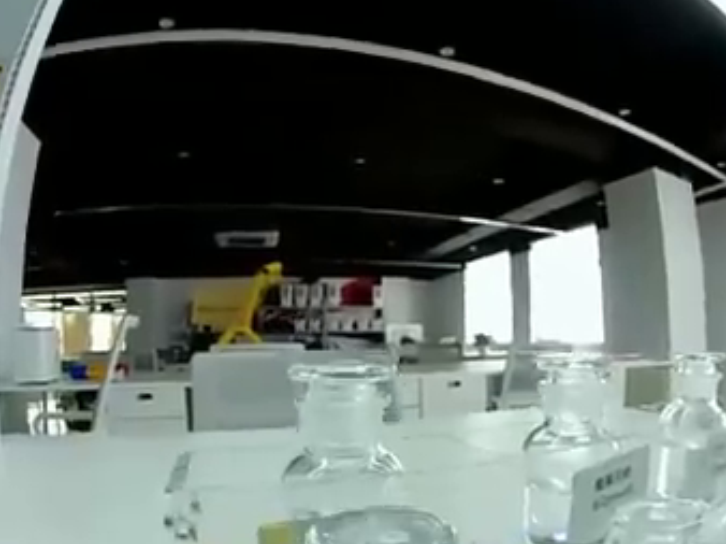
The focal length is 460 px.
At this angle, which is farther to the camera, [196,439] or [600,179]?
[600,179]

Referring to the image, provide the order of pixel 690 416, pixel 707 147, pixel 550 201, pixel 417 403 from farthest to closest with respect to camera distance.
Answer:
1. pixel 550 201
2. pixel 707 147
3. pixel 417 403
4. pixel 690 416

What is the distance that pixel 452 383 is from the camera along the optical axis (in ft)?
7.706

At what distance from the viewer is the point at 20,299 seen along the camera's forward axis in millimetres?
2548

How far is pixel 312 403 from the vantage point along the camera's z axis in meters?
0.147

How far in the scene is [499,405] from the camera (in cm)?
238.5

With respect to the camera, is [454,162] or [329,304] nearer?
[454,162]

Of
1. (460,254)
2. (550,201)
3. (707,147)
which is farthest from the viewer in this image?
(460,254)

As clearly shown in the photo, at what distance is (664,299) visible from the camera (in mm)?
3409

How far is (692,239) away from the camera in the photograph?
11.736ft

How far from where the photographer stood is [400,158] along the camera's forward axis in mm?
4152

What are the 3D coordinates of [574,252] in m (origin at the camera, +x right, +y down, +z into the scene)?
(2.410, -0.299, 4.844)

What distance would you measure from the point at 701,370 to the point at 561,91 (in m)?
3.376

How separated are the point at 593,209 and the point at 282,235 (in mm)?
3597

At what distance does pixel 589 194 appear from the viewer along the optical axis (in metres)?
4.533

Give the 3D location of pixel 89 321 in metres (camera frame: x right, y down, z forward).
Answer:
(-3.328, 0.450, 4.799)

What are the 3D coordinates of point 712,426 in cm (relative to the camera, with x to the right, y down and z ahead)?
(19.9, 7.7, 19.2)

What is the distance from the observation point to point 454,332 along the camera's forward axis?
18.022 feet

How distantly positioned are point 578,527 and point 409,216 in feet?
16.737

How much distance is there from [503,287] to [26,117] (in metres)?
5.189

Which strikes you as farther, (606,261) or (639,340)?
(606,261)

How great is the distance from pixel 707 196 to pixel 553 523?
5610 millimetres

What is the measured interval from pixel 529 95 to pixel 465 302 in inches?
112.76
